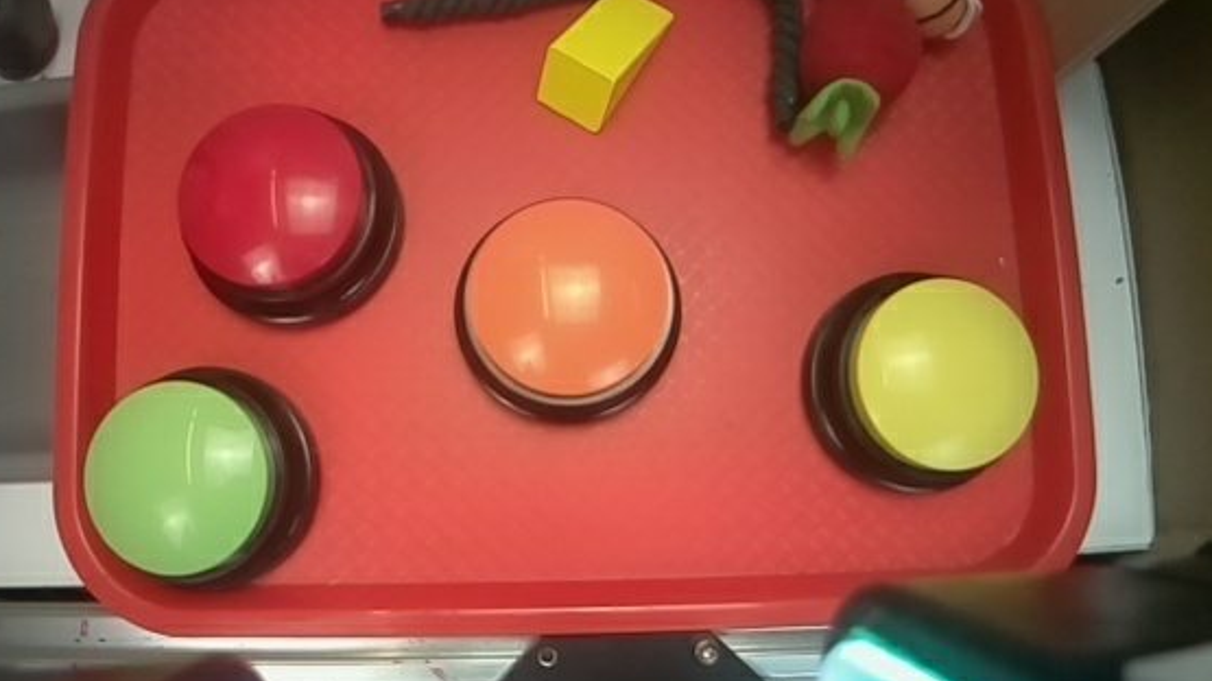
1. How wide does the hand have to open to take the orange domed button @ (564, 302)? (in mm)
80 mm
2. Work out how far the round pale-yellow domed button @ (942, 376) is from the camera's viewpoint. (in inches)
10.2 in
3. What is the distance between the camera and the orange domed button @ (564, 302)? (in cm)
25.6 cm
